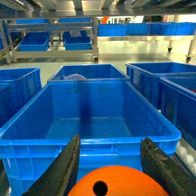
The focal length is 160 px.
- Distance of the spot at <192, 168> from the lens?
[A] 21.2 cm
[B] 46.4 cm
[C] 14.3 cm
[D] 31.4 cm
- B
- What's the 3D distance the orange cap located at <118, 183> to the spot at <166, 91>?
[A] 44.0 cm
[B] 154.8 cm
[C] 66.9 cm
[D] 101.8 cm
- C
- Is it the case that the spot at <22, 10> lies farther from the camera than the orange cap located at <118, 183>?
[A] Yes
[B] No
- A
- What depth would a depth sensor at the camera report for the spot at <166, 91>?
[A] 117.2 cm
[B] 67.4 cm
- B
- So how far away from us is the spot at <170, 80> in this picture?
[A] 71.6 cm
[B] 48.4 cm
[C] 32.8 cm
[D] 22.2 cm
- A
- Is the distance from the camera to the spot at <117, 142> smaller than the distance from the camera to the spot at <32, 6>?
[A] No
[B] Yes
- B
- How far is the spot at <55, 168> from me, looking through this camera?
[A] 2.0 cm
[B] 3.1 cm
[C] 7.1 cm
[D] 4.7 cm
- C
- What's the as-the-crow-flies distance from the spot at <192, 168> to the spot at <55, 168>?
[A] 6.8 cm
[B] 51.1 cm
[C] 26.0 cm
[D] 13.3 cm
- B
